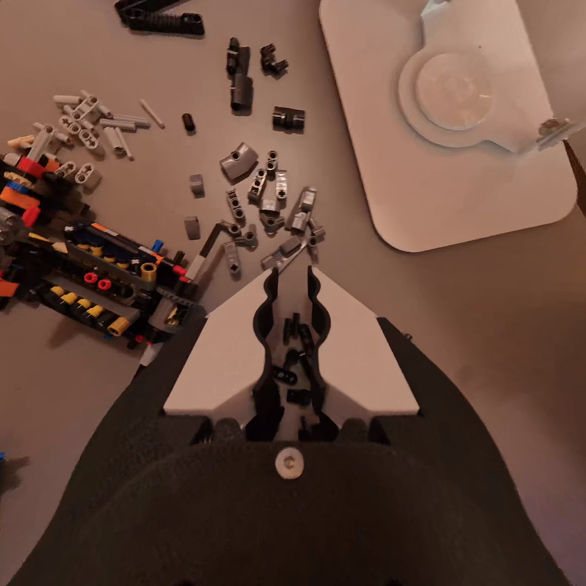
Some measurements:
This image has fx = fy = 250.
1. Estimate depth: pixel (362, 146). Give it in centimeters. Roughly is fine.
19 centimeters
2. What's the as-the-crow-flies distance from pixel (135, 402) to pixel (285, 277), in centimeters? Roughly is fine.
12 centimeters
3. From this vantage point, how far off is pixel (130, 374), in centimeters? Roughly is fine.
16 centimeters
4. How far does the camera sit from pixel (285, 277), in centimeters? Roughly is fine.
18 centimeters
